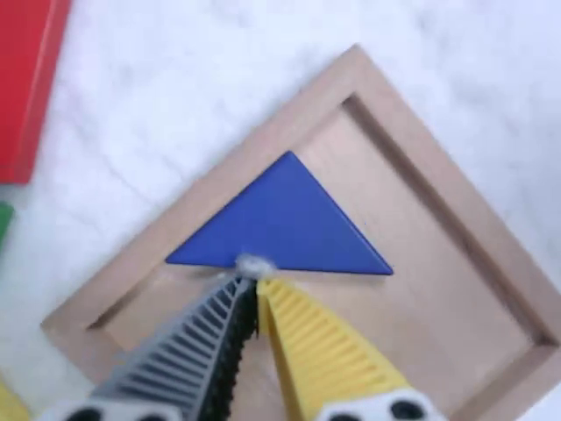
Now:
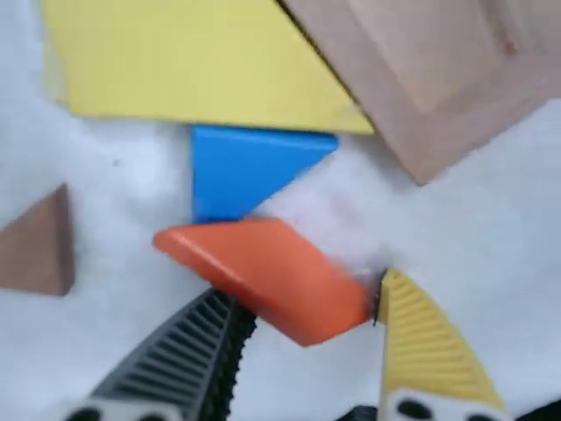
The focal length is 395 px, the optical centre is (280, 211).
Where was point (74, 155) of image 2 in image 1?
out of view
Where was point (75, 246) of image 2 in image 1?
out of view
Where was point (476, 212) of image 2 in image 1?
out of view
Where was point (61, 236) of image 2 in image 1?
out of view
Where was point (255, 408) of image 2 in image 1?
out of view
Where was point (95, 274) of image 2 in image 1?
out of view
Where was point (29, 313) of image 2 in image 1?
out of view
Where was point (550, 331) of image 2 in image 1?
out of view
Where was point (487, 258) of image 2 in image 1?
out of view
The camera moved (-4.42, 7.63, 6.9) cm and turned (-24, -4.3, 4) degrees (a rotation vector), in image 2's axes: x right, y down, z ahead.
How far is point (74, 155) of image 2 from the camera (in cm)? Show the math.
Same point in image 1: out of view, so can't triangulate
Depth by eye ≈ 10.1 cm
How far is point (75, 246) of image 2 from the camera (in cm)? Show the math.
Same point in image 1: out of view, so can't triangulate
Depth by eye ≈ 11.4 cm
